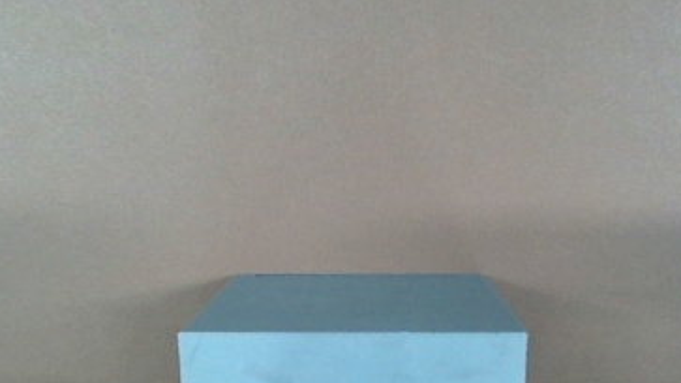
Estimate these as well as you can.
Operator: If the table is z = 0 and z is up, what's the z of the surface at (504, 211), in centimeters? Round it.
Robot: 0 centimeters
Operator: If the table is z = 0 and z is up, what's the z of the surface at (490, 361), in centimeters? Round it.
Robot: 8 centimeters
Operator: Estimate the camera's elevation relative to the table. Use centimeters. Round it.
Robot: 26 centimeters
